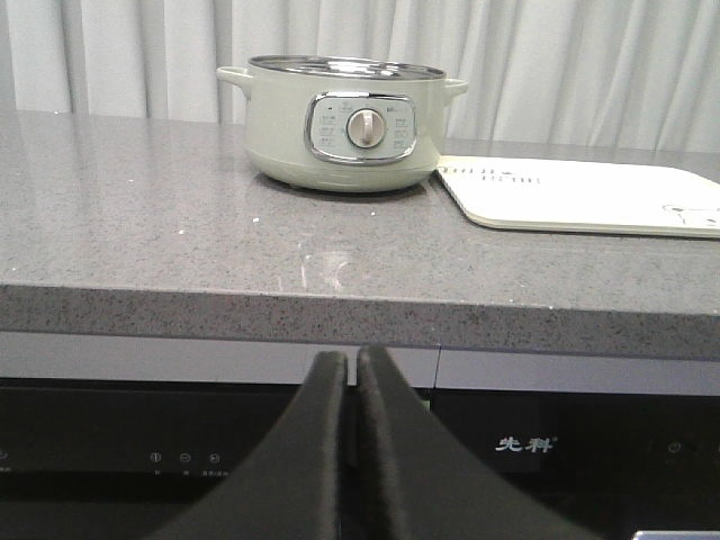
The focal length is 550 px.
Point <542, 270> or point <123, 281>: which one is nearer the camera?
Point <123, 281>.
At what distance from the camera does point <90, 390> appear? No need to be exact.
446 mm.
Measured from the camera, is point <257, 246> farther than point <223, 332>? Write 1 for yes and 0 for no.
1
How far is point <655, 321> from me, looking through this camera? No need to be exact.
429 mm.
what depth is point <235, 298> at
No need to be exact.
414 mm.
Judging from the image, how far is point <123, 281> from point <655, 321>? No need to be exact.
404 mm.
